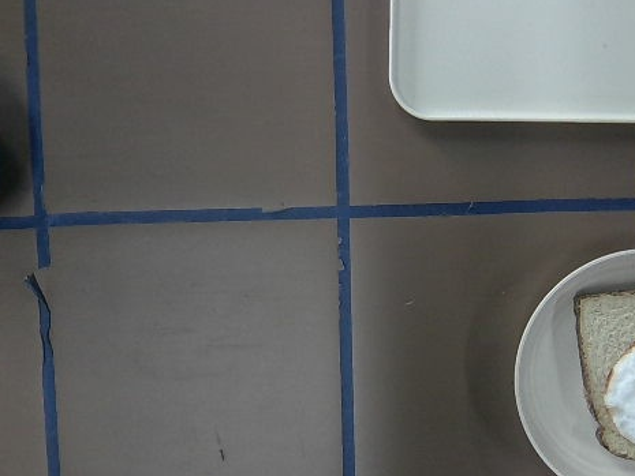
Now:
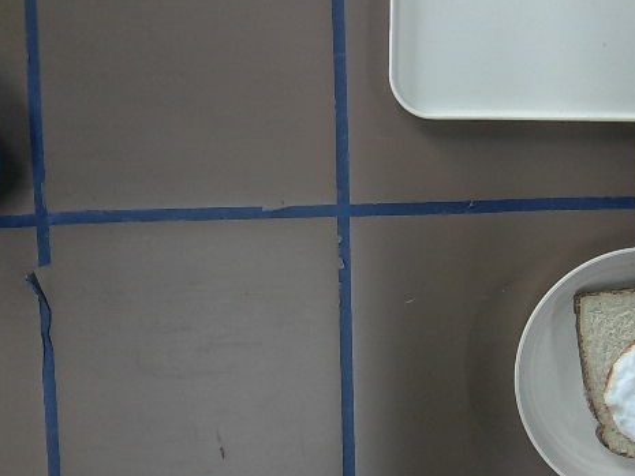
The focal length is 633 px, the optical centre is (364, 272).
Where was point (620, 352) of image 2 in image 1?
[621, 354]
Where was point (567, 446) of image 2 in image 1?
[567, 448]
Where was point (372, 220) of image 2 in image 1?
[372, 221]
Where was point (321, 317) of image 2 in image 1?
[321, 318]
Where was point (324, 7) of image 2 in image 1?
[324, 8]
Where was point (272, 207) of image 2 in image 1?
[272, 209]
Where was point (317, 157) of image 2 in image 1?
[317, 159]
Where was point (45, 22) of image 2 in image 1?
[45, 23]
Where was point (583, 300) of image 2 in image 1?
[584, 302]
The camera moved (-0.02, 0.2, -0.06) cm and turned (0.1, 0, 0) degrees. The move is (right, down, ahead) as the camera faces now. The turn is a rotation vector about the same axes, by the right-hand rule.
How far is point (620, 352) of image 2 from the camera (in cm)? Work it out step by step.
Match in image 1: (621, 354)
Lens distortion: small
Without the rotation = (621, 354) rotated by (-0.1, 0, 0) degrees = (621, 355)
Parallax in y = 355 − 352 = 3 px, too small to triangulate
Depth by eye ≈ 48.3 cm
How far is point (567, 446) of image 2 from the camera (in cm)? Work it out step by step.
Match in image 1: (567, 448)
Lens distortion: small
Without the rotation = (567, 448) rotated by (-0.1, 0, 0) degrees = (567, 449)
Parallax in y = 449 − 446 = 3 px, too small to triangulate
Depth by eye ≈ 49.7 cm
